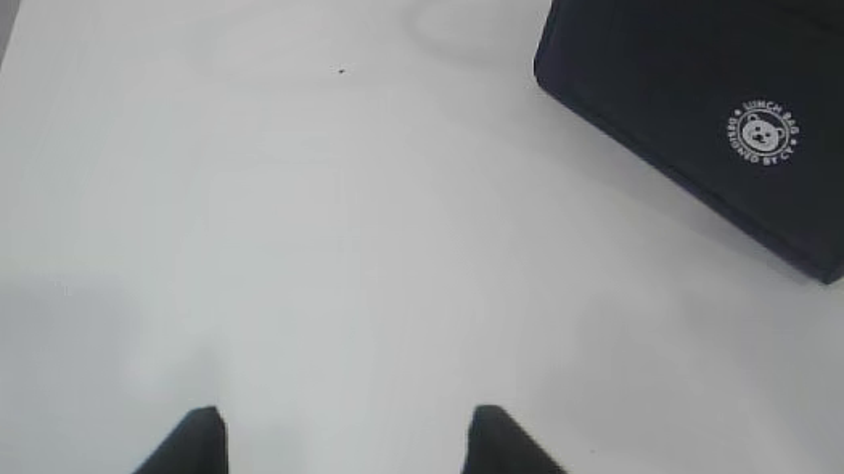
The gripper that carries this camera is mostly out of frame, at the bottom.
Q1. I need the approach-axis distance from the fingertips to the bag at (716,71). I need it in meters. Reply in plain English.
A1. The approach-axis offset between the TCP and the bag at (716,71) is 0.264 meters.

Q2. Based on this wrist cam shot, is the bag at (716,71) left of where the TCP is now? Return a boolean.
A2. false

